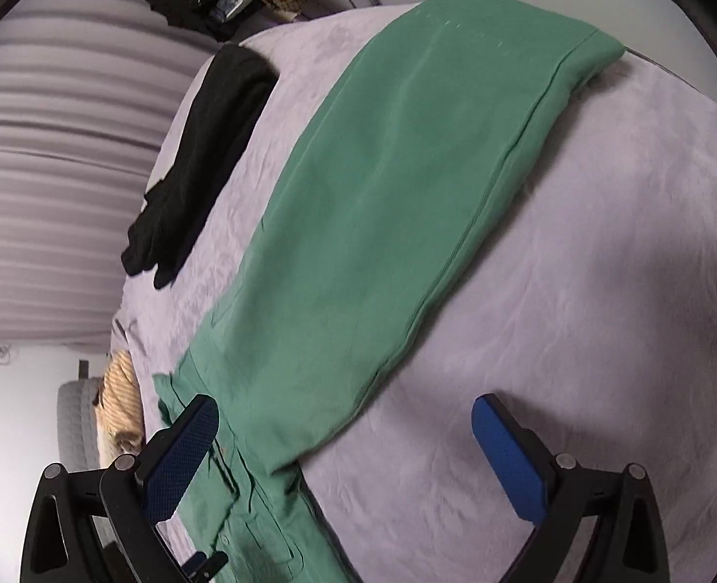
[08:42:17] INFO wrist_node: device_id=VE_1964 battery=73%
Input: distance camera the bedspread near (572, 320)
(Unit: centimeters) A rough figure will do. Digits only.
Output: 10
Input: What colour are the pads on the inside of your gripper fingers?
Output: Dark blue
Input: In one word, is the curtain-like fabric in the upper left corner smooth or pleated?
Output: Pleated
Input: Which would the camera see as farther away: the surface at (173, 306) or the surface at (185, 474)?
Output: surface at (173, 306)
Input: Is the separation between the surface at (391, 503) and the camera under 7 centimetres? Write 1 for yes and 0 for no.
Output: 0
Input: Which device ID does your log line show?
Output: The device ID in the log line is VE_1964.
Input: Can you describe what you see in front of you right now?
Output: I see a green garment laid out across a soft, pale purple cover, with a folded black item of clothing beside it. My two gripper fingers, with blue pads, reach in from the bottom of the view. In the background on the left there is a pleated, curtain-like fabric and a yellowish-orange textured item.
